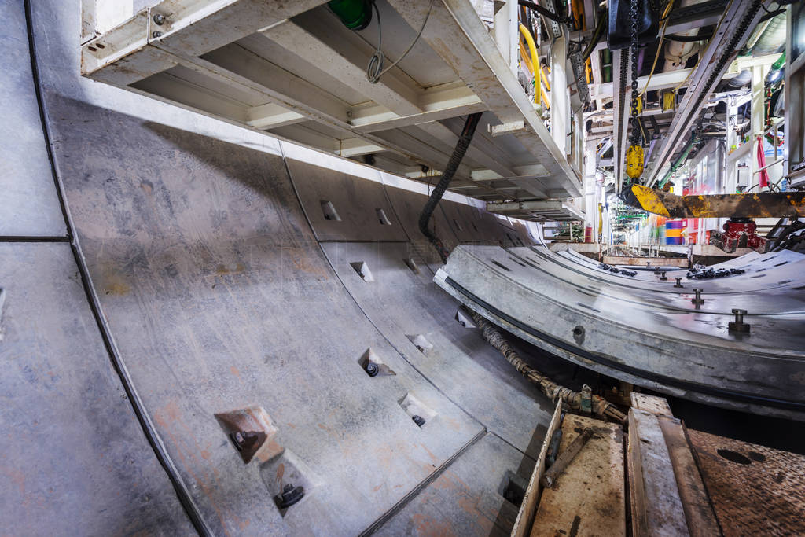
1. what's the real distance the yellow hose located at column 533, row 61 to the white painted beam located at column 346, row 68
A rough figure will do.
About 2.1 metres.
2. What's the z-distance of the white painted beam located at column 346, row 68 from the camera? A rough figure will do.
About 2.1 metres.
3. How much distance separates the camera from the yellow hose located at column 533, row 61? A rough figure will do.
About 3.4 metres.
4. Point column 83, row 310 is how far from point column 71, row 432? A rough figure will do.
About 0.6 metres.
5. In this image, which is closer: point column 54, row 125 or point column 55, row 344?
Point column 55, row 344.
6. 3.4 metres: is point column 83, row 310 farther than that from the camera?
Nope.
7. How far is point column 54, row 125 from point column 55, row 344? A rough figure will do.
About 1.2 metres.
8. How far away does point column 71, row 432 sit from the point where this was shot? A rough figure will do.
About 1.6 metres.
